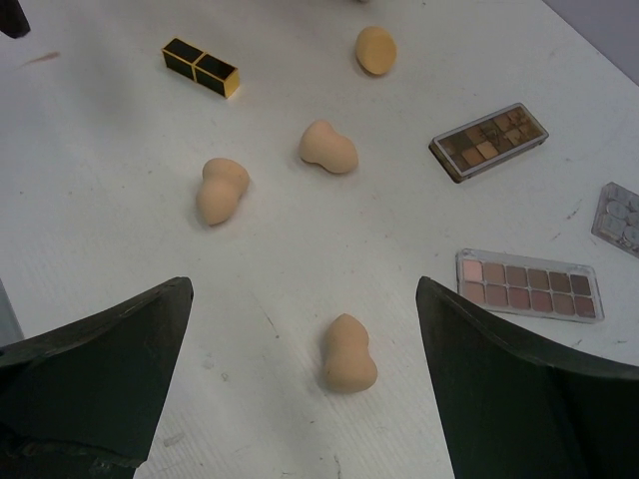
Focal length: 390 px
Moving the brown palette seen at [486, 142] the greatest distance sideways to touch a side border, which border, right or left, would it touch?
A. left
B. right
=> A.
After spinning the image a half circle, would the brown palette seen at [486, 142] lie left or right of centre?
A. left
B. right
=> A.
